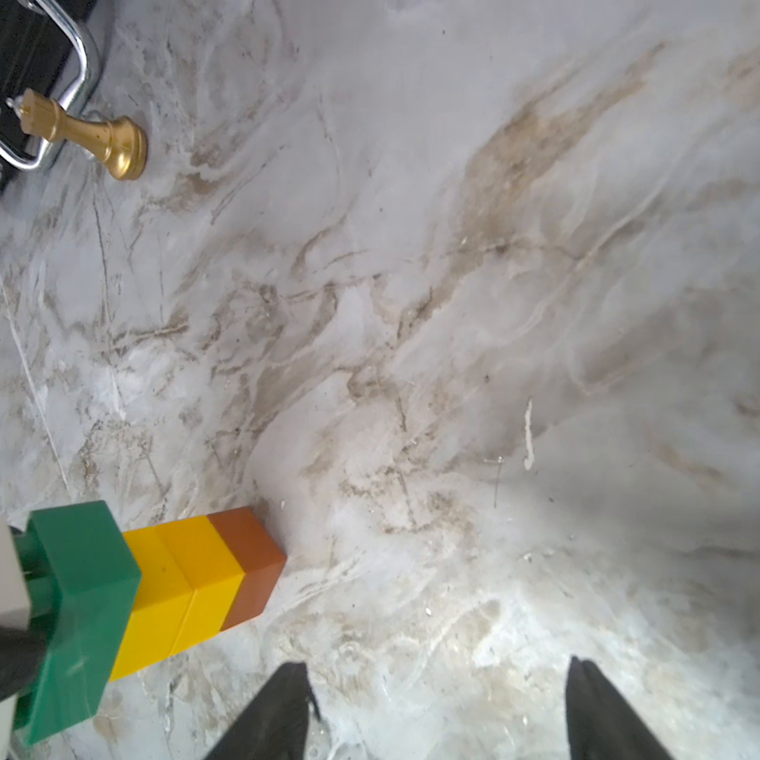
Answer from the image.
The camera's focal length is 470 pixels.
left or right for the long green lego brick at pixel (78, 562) left
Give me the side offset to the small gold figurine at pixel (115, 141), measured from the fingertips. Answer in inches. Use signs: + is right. -6.4
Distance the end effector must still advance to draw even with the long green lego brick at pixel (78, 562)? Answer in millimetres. 38
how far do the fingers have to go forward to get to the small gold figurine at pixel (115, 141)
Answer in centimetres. 20.1
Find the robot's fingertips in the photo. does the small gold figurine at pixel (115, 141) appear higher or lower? higher
